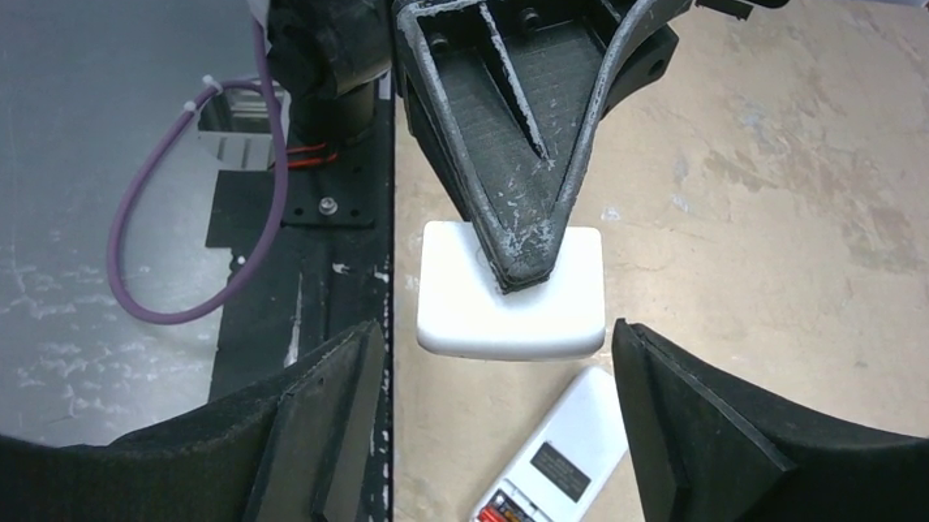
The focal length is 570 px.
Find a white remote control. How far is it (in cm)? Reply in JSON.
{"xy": [581, 425], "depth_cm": 36.8}
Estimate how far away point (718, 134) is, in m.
0.55
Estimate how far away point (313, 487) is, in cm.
9.0
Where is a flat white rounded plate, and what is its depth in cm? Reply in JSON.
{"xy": [510, 311], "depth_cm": 14.4}
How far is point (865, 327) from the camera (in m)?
0.47
